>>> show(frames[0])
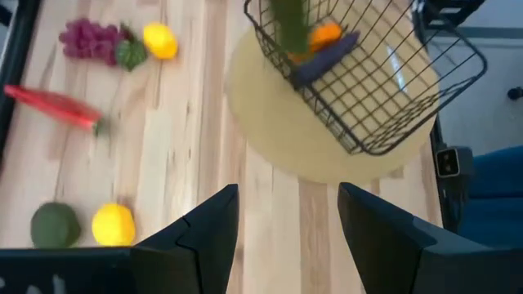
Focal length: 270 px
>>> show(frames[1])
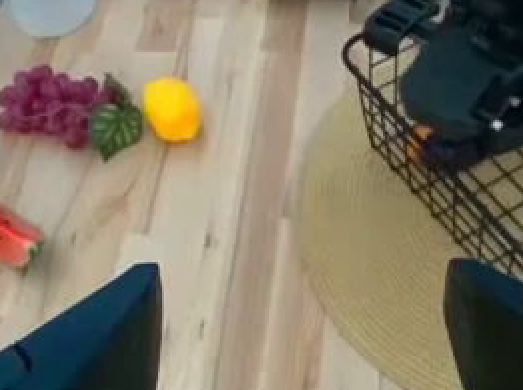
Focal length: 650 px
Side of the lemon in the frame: left.
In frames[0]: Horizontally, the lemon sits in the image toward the left.
